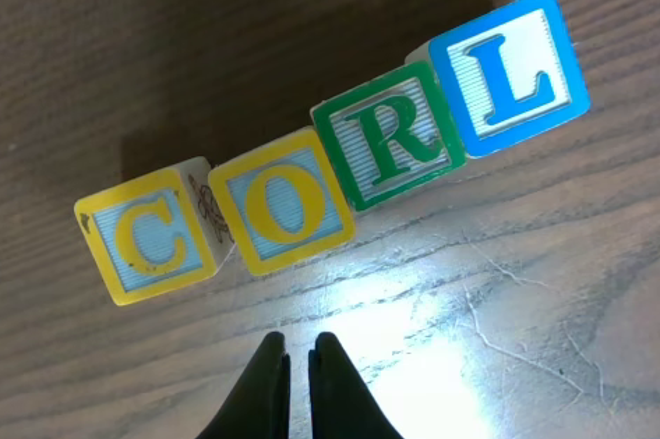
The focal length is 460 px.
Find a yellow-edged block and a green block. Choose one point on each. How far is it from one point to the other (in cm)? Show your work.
Yellow-edged block: at (274, 184), depth ≈ 11.1 cm
Green block: at (385, 128), depth ≈ 10.7 cm
Difference in the image plane ≈ 3.0 cm
Depth difference = 11.1 - 10.7 = 0.4 cm
Distance = √(difference in the image plane² + depth difference²) = √(3.0² + 0.4²) = 3.0 cm
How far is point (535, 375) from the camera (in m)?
0.149
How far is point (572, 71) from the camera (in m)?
0.102
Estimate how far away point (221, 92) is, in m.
0.137
